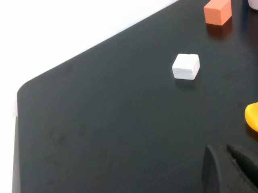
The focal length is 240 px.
**Relative to the camera, is the spot at column 128, row 137 nearer than the spot at column 225, row 184?**
no

**Relative to the camera, is the spot at column 180, row 141 nearer than the white block at pixel column 186, row 66?**
yes

**Kindly provide the distance between the white block at pixel column 186, row 66 and the spot at column 249, row 92. I need it in millimeters. Number only.**
99

